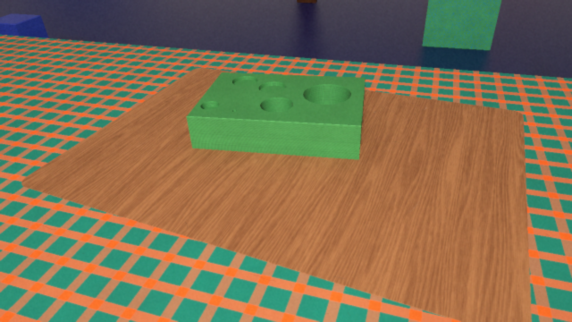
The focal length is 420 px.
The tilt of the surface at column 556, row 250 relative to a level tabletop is 0 degrees.
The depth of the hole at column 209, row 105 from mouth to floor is 0.3 inches.
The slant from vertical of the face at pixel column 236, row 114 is 89 degrees.
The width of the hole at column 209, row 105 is 0.8 inches.
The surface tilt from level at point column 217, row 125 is 90 degrees.
